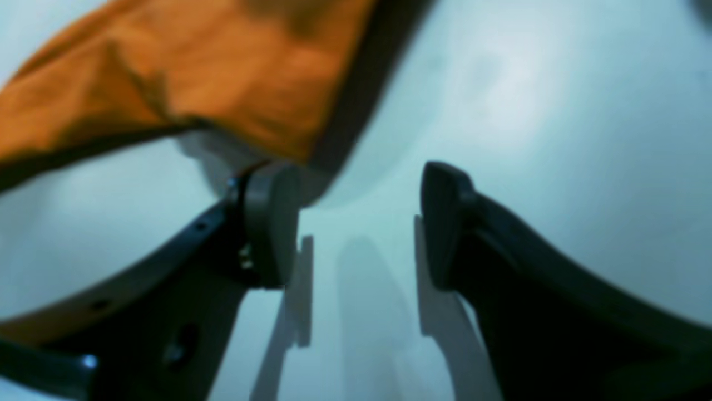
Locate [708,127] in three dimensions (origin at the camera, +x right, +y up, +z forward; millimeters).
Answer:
(136, 28, 115)

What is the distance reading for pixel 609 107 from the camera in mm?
126

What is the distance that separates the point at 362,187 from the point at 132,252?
0.153 metres

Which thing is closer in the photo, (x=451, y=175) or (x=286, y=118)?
(x=451, y=175)

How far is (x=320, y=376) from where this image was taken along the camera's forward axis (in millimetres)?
145

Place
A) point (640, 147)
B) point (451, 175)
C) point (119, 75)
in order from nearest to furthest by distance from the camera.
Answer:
1. point (451, 175)
2. point (640, 147)
3. point (119, 75)

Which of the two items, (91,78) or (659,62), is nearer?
(659,62)

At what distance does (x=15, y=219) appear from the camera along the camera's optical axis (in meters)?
0.229

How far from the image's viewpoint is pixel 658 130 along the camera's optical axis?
12.0cm

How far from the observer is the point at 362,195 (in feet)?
0.499

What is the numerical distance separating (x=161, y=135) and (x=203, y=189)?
5.4 centimetres

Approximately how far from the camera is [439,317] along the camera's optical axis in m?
0.134

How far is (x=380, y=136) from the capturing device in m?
0.154

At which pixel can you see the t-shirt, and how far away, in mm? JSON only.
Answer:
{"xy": [194, 72], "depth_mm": 151}

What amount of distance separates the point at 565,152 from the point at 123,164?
258 millimetres

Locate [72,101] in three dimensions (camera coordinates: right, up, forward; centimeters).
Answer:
(-19.4, 6.8, 20.5)

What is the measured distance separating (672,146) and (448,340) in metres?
0.118

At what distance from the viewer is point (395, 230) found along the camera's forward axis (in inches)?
5.70
